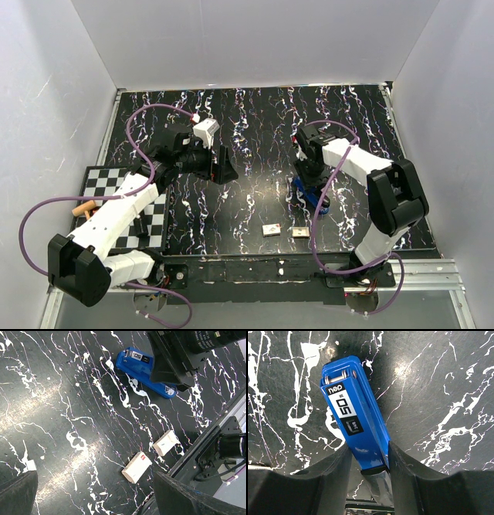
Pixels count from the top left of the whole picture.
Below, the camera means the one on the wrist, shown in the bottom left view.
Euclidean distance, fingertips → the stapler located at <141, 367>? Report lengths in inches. 11.3 inches.
